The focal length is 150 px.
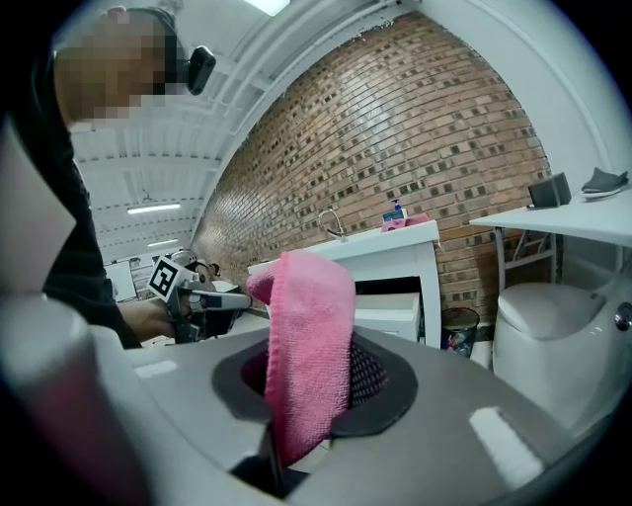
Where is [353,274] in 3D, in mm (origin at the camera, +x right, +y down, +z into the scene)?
(125, 85, 522)

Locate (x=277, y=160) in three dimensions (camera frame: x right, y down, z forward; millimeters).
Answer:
(-390, -876, 1298)

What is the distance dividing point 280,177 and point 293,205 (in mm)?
328

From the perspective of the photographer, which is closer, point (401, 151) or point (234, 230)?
point (401, 151)

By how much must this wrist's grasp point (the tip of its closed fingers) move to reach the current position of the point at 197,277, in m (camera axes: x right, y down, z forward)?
(-0.214, -0.004, 0.120)

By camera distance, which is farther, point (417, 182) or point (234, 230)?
point (234, 230)

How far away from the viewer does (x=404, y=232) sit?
362 millimetres

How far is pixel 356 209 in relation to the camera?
0.938 m

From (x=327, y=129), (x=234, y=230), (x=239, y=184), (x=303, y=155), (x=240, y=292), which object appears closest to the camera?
(x=327, y=129)

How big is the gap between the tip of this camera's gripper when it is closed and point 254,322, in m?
2.368

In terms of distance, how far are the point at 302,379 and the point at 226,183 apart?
281.5 centimetres

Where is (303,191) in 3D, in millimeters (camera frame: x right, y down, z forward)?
(-119, -490, 1179)

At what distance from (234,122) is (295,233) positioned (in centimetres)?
185.7

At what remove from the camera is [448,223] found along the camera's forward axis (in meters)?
0.629

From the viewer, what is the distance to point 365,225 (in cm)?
92.2

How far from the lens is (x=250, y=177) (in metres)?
1.644

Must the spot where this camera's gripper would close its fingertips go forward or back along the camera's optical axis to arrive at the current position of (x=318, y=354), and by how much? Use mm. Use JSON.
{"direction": "back", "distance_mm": 29}

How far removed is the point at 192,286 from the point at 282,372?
24.2 centimetres

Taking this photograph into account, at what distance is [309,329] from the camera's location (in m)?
0.081

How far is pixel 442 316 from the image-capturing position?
0.703m

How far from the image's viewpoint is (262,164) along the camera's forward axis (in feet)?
4.791

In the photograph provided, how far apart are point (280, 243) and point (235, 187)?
50.48 inches

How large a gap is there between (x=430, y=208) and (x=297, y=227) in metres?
1.000

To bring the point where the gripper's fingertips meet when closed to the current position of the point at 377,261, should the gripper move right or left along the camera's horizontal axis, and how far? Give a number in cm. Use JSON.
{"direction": "right", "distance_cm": 19.7}

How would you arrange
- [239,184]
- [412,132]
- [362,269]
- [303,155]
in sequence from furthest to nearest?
1. [239,184]
2. [303,155]
3. [412,132]
4. [362,269]

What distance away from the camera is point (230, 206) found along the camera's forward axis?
213.3 centimetres

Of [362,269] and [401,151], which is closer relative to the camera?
[362,269]
